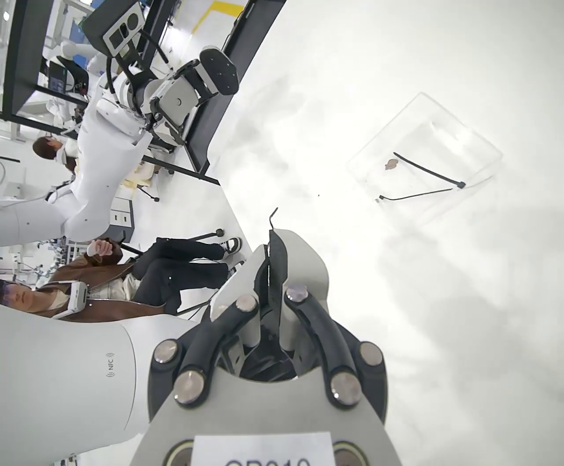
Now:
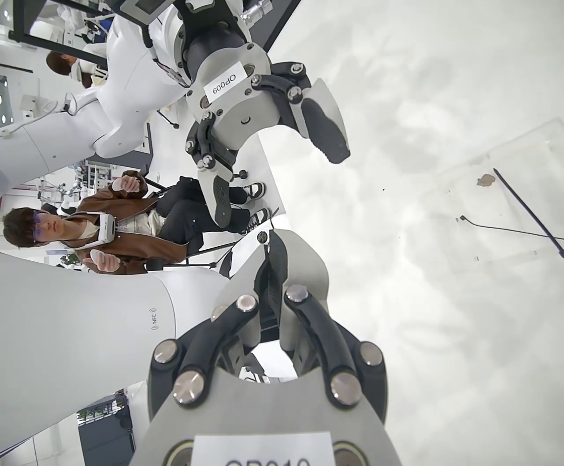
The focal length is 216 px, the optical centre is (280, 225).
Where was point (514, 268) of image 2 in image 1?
[436, 227]
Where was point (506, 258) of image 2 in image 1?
[426, 220]
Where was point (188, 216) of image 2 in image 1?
[164, 274]
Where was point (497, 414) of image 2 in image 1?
[479, 386]
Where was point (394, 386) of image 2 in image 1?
hidden
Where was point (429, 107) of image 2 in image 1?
[339, 123]
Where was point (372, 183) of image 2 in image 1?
[310, 191]
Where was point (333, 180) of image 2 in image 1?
[281, 197]
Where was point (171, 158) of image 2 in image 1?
[151, 229]
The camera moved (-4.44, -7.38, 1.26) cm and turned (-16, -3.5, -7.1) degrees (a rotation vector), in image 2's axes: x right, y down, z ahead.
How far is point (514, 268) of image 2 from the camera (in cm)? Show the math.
In image 1: (436, 227)
Lens distortion: too large to triangulate
Depth ≈ 18.0 cm
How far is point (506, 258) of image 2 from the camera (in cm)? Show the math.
In image 1: (426, 220)
Lens distortion: too large to triangulate
Depth ≈ 18.5 cm
